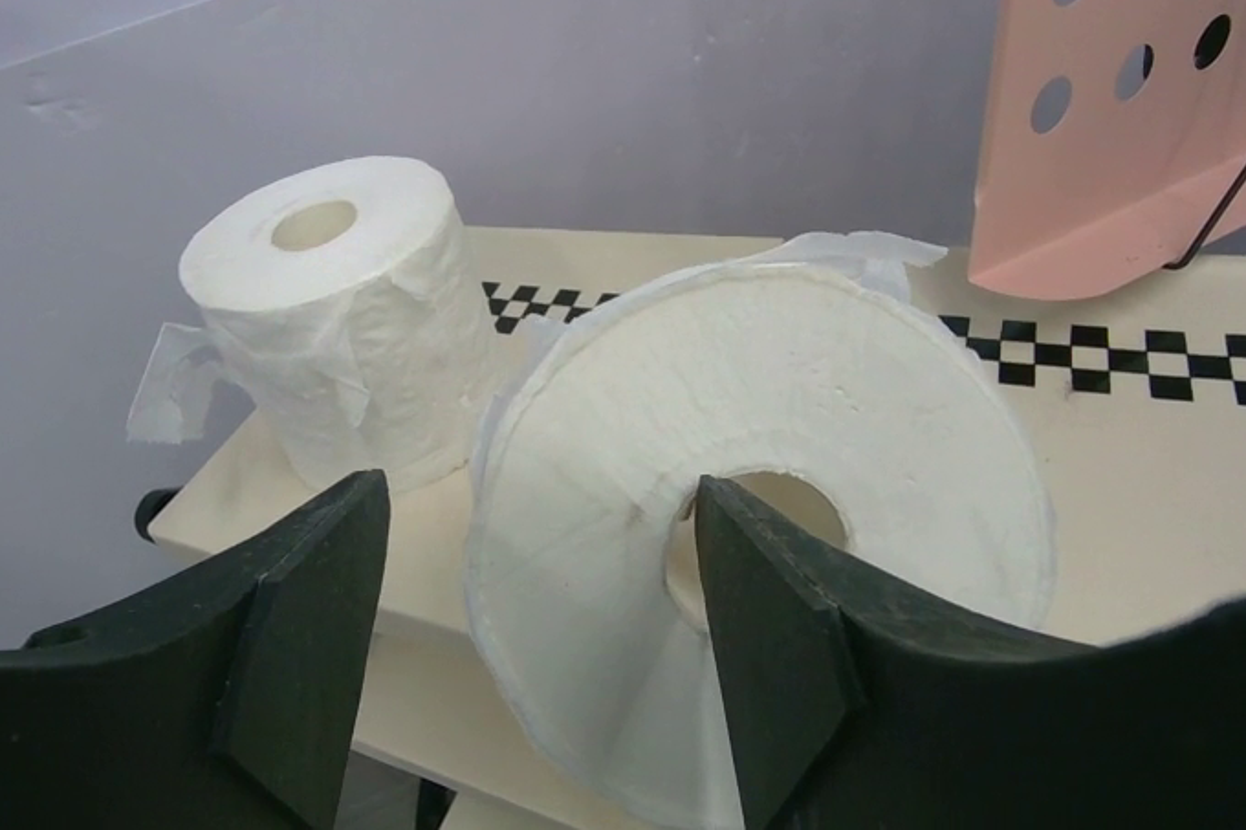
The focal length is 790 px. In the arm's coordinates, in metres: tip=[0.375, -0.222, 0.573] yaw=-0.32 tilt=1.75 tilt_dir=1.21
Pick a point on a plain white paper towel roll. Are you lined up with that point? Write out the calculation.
Plain white paper towel roll: at (328, 281)
Going straight down, the gripper lands at: (545, 516)
Error right in the picture ≈ -0.082 m
Error up in the picture ≈ 0.134 m
Picture right, in the arm's axes = (cos(yaw), sin(yaw)) = (cos(-0.32), sin(-0.32)) = (0.949, -0.315)
Picture up, in the arm's axes = (-sin(yaw), cos(yaw)) = (0.315, 0.949)
Move = error right × picture right + error up × picture up = -0.082 × (0.949, -0.315) + 0.134 × (0.315, 0.949) = (-0.036, 0.153) m
Target = tip + move = (0.375, -0.222) + (-0.036, 0.153) = (0.339, -0.069) m
Distance to move = √((-0.036)² + 0.153²) = 0.157 m
Lined up (within 0.02 m)? 0.157 ≥ 0.02, so no
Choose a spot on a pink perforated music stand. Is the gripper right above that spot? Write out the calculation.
Pink perforated music stand: at (1171, 37)
Going straight down, the gripper lands at: (545, 516)
Error right in the picture ≈ 0.234 m
Error up in the picture ≈ 0.206 m
Picture right, in the arm's axes = (cos(yaw), sin(yaw)) = (cos(-0.32), sin(-0.32)) = (0.949, -0.315)
Picture up, in the arm's axes = (-sin(yaw), cos(yaw)) = (0.315, 0.949)
Move = error right × picture right + error up × picture up = 0.234 × (0.949, -0.315) + 0.206 × (0.315, 0.949) = (0.287, 0.122) m
Target = tip + move = (0.375, -0.222) + (0.287, 0.122) = (0.662, -0.100) m
Distance to move = √(0.287² + 0.122²) = 0.312 m
Lined up (within 0.02 m)? 0.312 ≥ 0.02, so no
